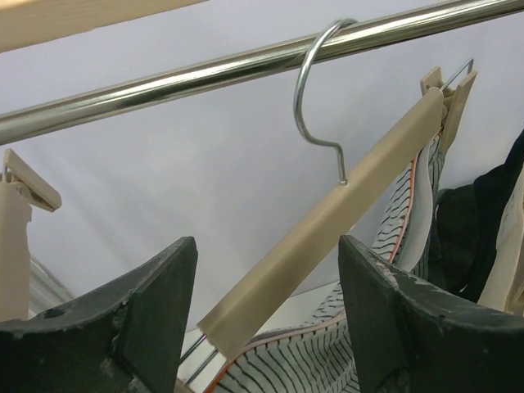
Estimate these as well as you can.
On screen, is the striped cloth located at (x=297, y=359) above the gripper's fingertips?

No

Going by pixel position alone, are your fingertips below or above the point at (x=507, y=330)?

Above

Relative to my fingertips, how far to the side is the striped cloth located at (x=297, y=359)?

Right: 1.8 centimeters

